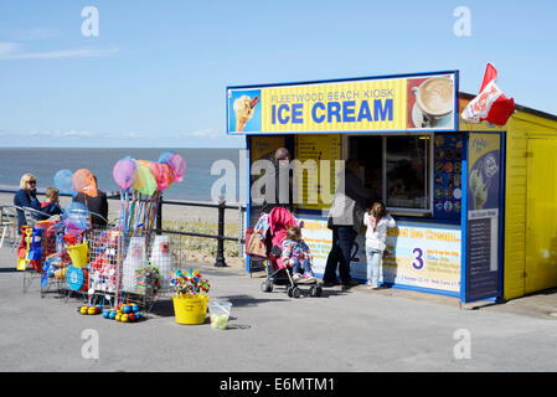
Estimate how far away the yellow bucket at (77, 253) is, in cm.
902.0
